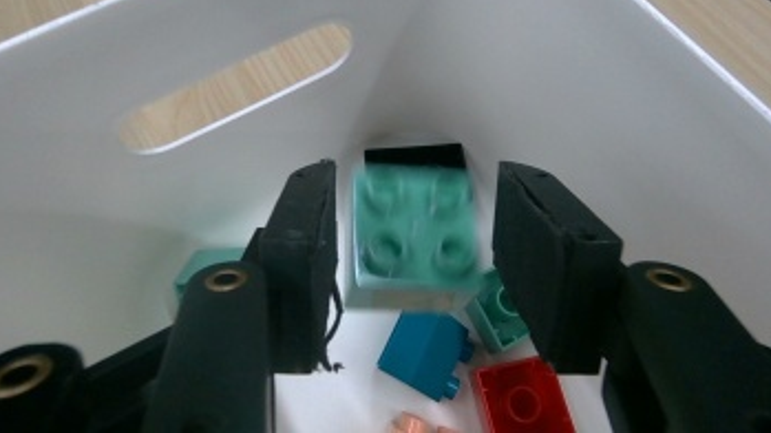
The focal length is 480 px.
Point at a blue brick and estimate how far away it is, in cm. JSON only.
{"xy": [427, 352], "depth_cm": 19.6}
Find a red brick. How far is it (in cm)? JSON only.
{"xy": [520, 400], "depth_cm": 18.8}
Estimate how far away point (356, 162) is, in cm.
24.4
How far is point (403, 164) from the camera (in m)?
0.225
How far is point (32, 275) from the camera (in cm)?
14.3
